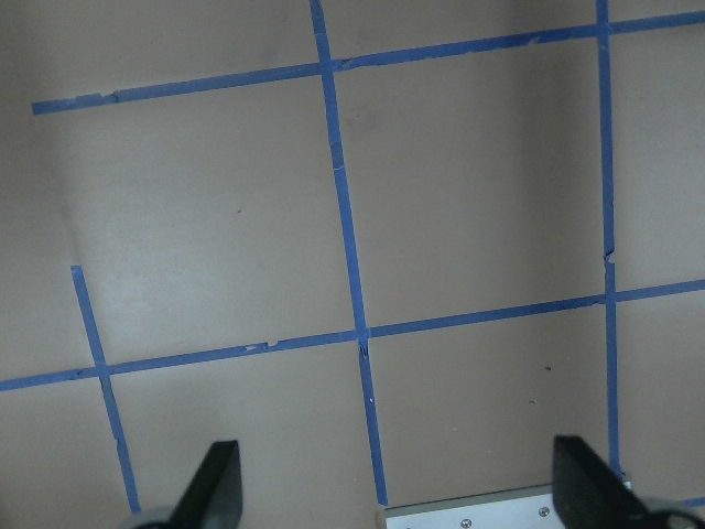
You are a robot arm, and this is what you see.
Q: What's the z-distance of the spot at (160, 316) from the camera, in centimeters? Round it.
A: 47
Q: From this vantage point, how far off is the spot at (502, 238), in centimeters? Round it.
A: 47
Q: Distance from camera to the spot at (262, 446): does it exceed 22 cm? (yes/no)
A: Yes.
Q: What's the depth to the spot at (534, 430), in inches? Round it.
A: 20
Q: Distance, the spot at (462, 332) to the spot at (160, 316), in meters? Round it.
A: 0.28
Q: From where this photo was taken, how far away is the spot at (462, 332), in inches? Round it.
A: 19
